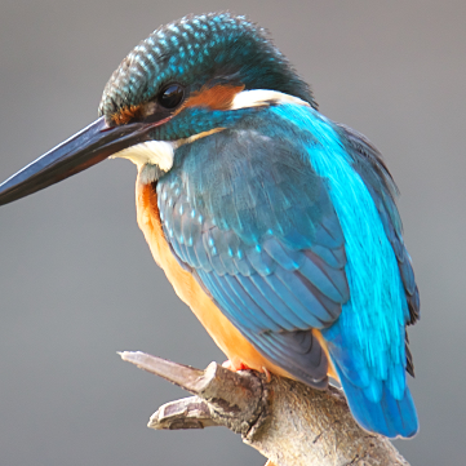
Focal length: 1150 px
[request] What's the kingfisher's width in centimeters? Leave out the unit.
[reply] 5.1
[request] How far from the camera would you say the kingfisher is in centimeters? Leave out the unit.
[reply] 23.9
